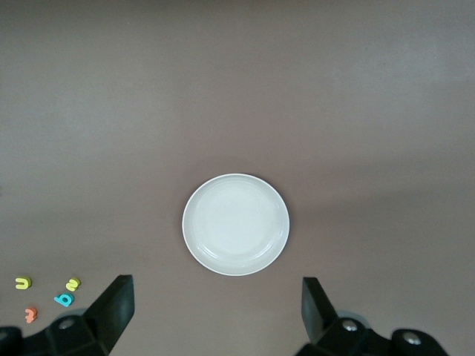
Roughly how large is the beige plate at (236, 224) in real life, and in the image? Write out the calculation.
True size ≈ 20.1 cm
Edges: (182, 225), (289, 225)
Size in the image = 289 - 182 = 107 px
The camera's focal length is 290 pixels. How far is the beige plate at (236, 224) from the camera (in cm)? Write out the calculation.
Depth = focal length × true size / size in the image = 290 × 20.1 / 107 = 54.5 cm
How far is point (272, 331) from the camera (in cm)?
59.6
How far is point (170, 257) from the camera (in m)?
0.57
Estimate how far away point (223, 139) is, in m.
0.53
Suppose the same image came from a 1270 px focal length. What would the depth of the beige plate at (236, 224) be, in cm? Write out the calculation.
Depth = focal length × true size / size in the image = 1270 × 20.1 / 107 = 238.6 cm
